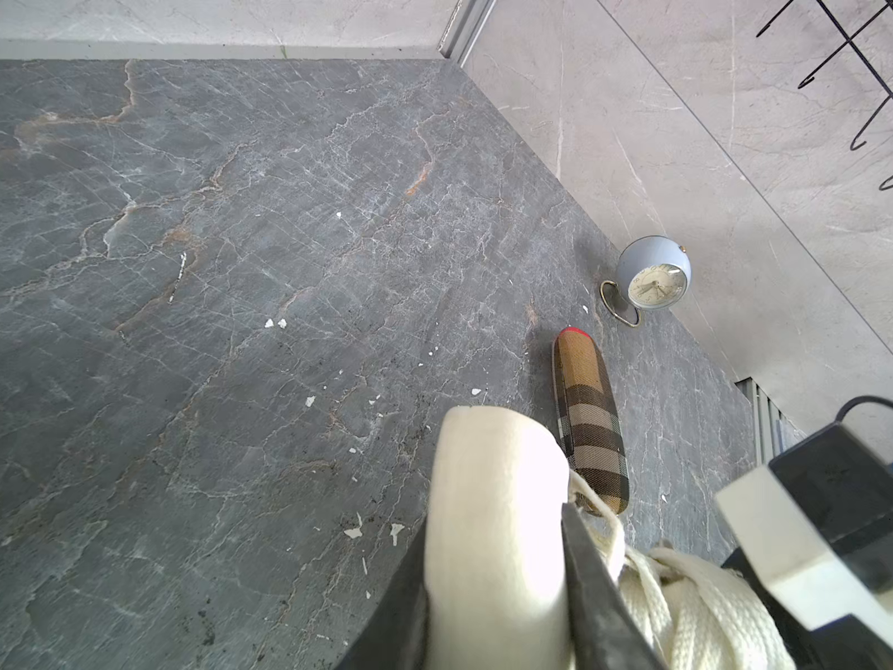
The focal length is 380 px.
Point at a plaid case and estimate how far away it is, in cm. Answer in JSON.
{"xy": [590, 436], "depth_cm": 30.3}
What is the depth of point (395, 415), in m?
0.255
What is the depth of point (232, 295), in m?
0.232
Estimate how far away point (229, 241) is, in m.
0.246
